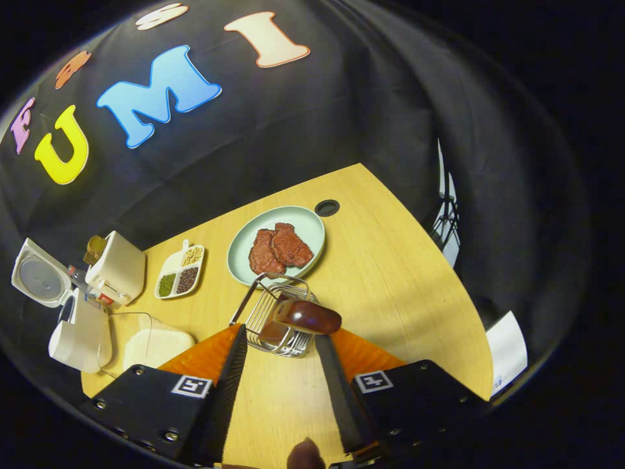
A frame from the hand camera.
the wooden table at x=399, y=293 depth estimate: 11 inches
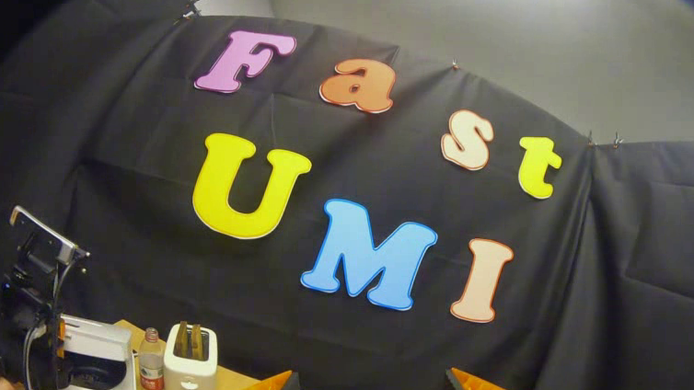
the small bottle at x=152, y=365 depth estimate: 17 inches
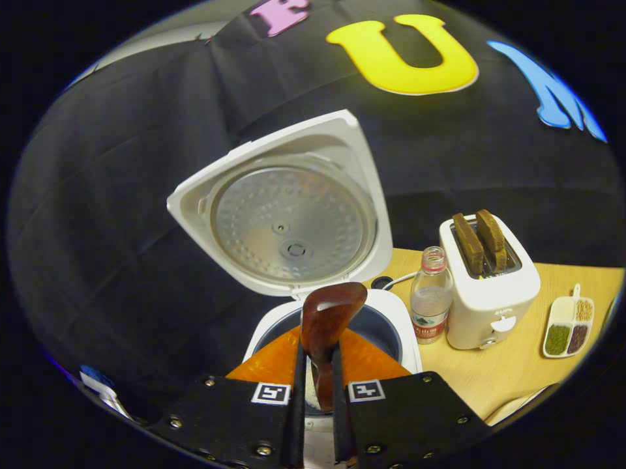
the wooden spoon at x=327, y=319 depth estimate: 3 inches
